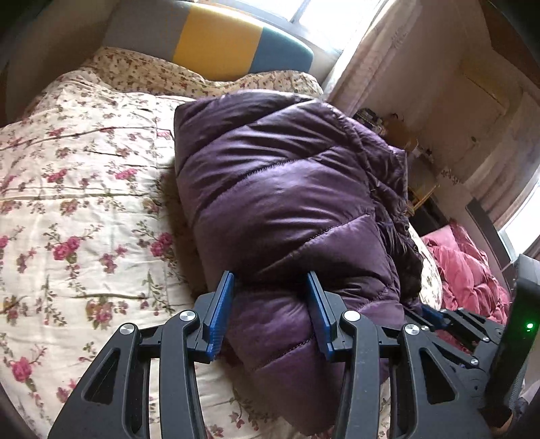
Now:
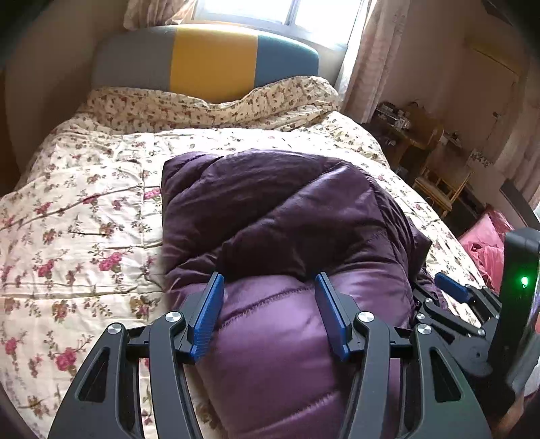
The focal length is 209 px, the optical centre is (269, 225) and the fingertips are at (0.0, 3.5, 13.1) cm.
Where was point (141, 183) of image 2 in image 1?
[154, 125]
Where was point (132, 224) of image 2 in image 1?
[146, 151]
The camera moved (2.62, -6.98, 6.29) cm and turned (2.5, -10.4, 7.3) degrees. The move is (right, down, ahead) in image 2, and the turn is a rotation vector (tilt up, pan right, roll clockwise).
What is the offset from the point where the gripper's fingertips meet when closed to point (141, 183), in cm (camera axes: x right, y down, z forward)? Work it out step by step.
Match in image 1: (154, 125)
Lens distortion: too large to triangulate
Depth ≈ 24.8 cm
Right of the camera ≈ -17.9 cm
Down from the camera ≈ -5.9 cm
Offset = (right, down, depth) − fingertips = (-17.9, -5.9, 24.8) − (0.0, 3.5, 13.1) = (-17.9, -9.4, 11.7) cm
Is that point where the fingertips would close? no
